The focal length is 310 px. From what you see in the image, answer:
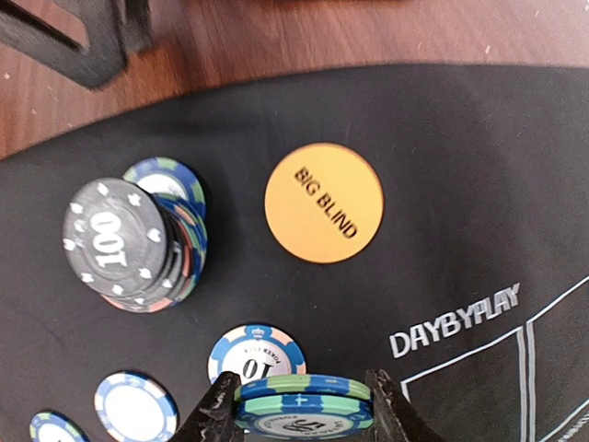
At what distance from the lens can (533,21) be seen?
0.559 ft

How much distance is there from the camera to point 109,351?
111 mm

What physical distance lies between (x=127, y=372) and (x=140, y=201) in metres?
0.081

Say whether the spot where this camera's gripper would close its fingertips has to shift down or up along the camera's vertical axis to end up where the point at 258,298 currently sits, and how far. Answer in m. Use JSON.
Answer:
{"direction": "up", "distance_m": 0.023}

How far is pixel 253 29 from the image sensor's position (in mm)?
143

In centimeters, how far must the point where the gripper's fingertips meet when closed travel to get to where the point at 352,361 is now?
3.6

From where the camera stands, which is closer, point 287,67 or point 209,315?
point 209,315

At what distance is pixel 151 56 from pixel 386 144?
12.7 centimetres

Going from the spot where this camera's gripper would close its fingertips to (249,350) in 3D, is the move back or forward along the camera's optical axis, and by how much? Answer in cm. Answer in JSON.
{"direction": "forward", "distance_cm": 2.4}

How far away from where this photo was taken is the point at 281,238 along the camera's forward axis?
0.123 meters

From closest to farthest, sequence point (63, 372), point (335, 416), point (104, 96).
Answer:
point (335, 416) < point (63, 372) < point (104, 96)

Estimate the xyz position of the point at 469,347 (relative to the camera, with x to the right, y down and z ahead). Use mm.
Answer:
(82, 62, 125)

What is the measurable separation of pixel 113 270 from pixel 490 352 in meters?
0.166

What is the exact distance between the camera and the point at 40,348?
106mm

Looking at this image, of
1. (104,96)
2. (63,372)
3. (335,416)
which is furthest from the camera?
(104,96)

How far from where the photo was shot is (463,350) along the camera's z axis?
125 mm

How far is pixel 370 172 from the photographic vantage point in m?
0.129

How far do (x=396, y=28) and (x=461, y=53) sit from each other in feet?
0.142

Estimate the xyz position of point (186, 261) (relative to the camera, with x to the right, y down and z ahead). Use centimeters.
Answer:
(-3.7, 1.4, 9.8)

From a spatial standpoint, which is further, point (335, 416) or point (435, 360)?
point (435, 360)

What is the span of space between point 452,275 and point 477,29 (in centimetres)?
16.3

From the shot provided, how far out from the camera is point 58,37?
0.065 meters

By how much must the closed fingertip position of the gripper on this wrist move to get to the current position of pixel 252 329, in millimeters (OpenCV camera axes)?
(-20, -11, 26)

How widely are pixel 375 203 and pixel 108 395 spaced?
0.147m

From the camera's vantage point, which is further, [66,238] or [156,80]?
[156,80]

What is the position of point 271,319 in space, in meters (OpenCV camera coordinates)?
(-0.011, 0.041, 0.121)

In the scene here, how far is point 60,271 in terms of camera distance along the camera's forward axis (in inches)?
4.43
